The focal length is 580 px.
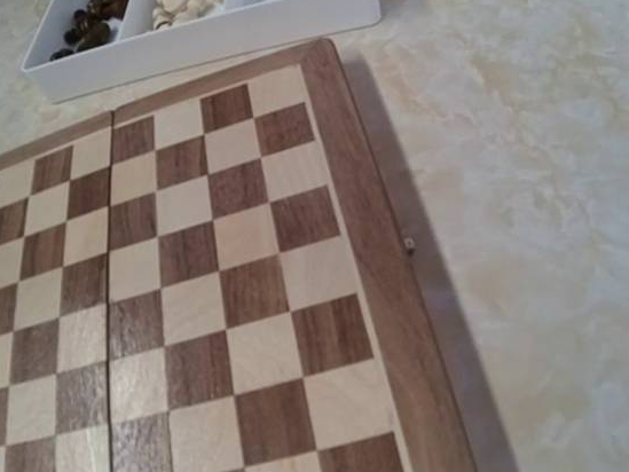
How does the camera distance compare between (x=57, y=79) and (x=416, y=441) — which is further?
(x=57, y=79)

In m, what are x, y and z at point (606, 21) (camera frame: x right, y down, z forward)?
(0.184, -0.133, 0.332)

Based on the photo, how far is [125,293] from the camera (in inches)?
10.87

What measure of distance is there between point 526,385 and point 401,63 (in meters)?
0.209

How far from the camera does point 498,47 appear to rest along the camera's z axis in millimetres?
340

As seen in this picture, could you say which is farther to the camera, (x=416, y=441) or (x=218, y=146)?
(x=218, y=146)

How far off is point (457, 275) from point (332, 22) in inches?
7.87

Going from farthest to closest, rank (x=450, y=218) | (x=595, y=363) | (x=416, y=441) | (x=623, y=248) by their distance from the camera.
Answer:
(x=450, y=218), (x=623, y=248), (x=595, y=363), (x=416, y=441)

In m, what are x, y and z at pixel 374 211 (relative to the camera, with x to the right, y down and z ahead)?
(0.027, -0.011, 0.268)

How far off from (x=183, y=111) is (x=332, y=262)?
0.473 ft

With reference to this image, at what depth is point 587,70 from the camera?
12.39 inches

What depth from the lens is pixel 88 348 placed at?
264 mm

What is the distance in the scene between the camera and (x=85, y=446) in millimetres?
237

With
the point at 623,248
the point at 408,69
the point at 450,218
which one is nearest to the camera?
the point at 623,248

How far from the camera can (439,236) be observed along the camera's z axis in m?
0.282

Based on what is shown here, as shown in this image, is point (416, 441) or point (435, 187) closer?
point (416, 441)

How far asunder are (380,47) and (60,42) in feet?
0.881

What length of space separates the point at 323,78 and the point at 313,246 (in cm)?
11.1

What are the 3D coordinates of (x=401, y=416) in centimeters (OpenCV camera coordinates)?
(3.3, 6.8, 21.6)

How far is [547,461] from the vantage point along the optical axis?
21.6 centimetres

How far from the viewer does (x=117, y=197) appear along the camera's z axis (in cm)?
31.2

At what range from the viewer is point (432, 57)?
0.349 metres

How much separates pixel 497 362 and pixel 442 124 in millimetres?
139
